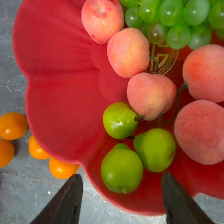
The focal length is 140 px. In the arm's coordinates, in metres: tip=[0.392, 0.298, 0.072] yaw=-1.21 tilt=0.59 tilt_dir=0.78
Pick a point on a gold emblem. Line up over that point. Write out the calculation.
Gold emblem: at (165, 61)
Spot straight below the gripper: (122, 180)
Gap right in the picture ~ 0.031 m
Gap up in the picture ~ 0.091 m
Picture right, in the arm's axes = (cos(yaw), sin(yaw)) = (cos(-1.21), sin(-1.21)) = (0.353, -0.936)
Picture up, in the arm's axes = (-sin(yaw), cos(yaw)) = (0.936, 0.353)
Move = gap right * picture right + gap up * picture up = 0.031 * (0.353, -0.936) + 0.091 * (0.936, 0.353) = (0.096, 0.003) m
Goal = tip + move = (0.392, 0.298) + (0.096, 0.003) = (0.488, 0.301) m
Distance to move = sqrt(0.096**2 + 0.003**2) = 0.096 m
Lined up already (within 0.02 m)? 0.096 >= 0.02, so no
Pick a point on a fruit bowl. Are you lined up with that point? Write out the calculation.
Fruit bowl: at (55, 61)
Spot straight below the gripper: (122, 180)
Gap right in the picture ~ -0.080 m
Gap up in the picture ~ 0.091 m
Picture right, in the arm's axes = (cos(yaw), sin(yaw)) = (cos(-1.21), sin(-1.21)) = (0.353, -0.936)
Picture up, in the arm's axes = (-sin(yaw), cos(yaw)) = (0.936, 0.353)
Move = gap right * picture right + gap up * picture up = -0.080 * (0.353, -0.936) + 0.091 * (0.936, 0.353) = (0.057, 0.107) m
Goal = tip + move = (0.392, 0.298) + (0.057, 0.107) = (0.449, 0.405) m
Distance to move = sqrt(0.057**2 + 0.107**2) = 0.121 m
Lined up (within 0.02 m)? 0.121 >= 0.02, so no
